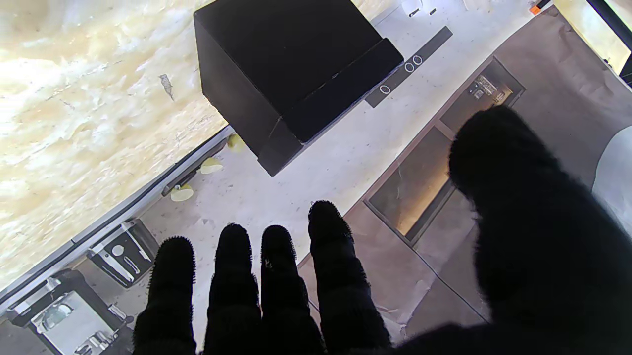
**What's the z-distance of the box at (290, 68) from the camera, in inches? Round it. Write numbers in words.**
nine inches

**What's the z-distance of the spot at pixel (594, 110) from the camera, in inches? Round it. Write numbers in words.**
thirty-seven inches

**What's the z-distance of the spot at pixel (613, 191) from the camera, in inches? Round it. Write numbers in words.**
thirty-four inches

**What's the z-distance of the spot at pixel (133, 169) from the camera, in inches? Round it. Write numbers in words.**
sixteen inches

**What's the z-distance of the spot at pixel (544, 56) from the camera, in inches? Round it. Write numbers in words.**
thirty-seven inches

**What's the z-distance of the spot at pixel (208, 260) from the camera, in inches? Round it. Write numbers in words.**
twenty-one inches

